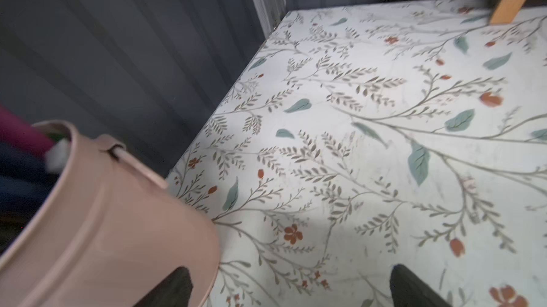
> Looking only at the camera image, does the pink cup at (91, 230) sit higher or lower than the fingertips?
Higher
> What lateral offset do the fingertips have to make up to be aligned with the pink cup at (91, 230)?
Left by 78 millimetres
